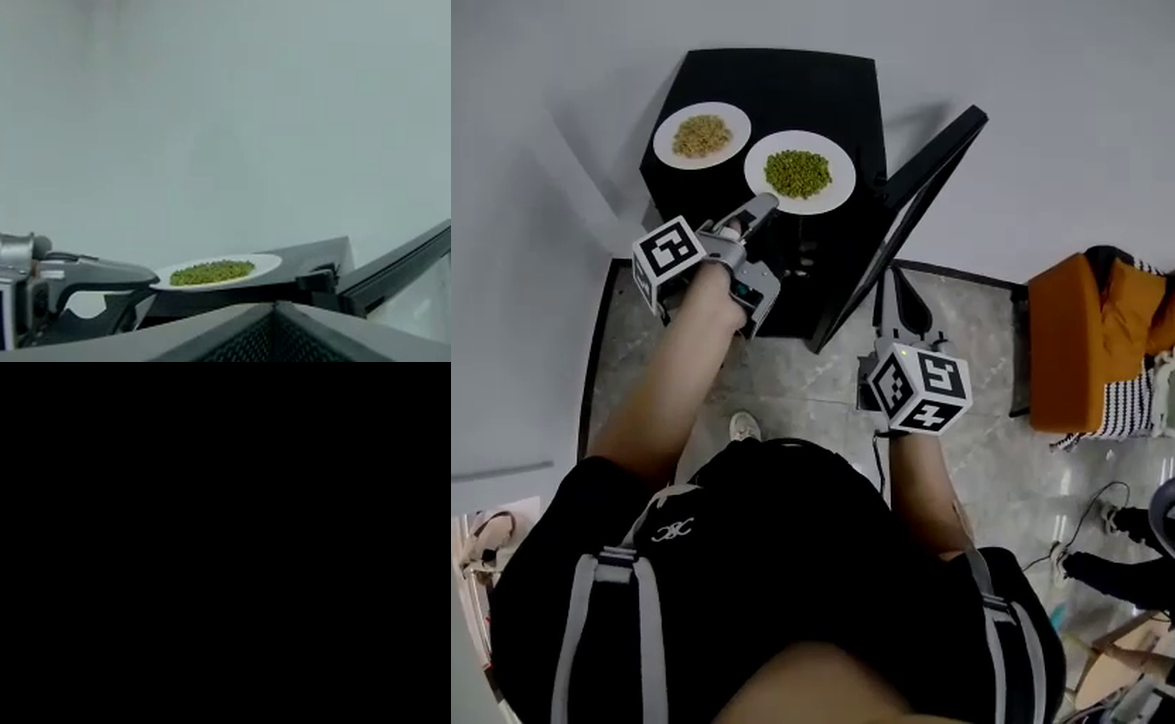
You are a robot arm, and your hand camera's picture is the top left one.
Along the depth axis, point column 63, row 167 lies beyond point column 194, row 130 by 13.1 centimetres.
Along the depth axis, point column 258, row 39 lies beyond point column 332, row 22 by 10.8 centimetres.
Along the depth axis, point column 115, row 202 lies beyond point column 329, row 227 by 36.4 centimetres.
A straight line from point column 194, row 130 to point column 115, row 202 would be 41.4 centimetres long.
From the viewpoint of this photo, point column 72, row 152 is 92.8 centimetres away.
Measured point to point, point column 63, row 167 and point column 332, row 22 are 100.1 centimetres apart.
distance from point column 258, row 39 to point column 329, row 227 is roughly 55.3 centimetres
